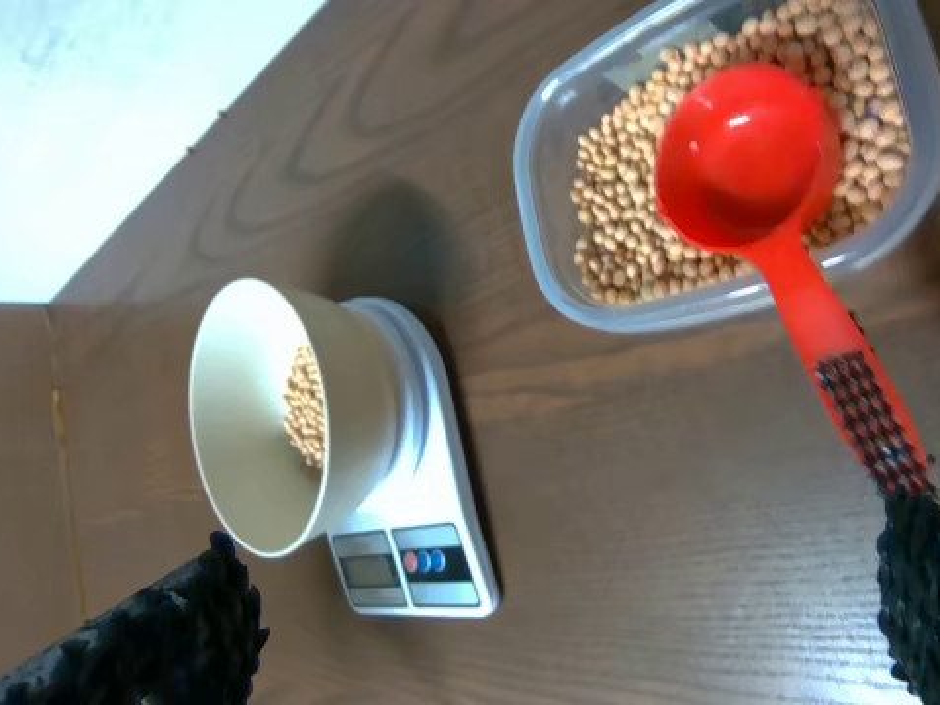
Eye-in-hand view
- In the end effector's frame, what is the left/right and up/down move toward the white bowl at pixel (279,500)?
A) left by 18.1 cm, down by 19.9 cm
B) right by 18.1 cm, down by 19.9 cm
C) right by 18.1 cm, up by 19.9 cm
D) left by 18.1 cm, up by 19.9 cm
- A) left by 18.1 cm, down by 19.9 cm
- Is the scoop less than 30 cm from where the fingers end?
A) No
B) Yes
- B) Yes
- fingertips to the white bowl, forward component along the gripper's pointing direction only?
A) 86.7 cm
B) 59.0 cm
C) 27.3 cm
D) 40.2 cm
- C) 27.3 cm
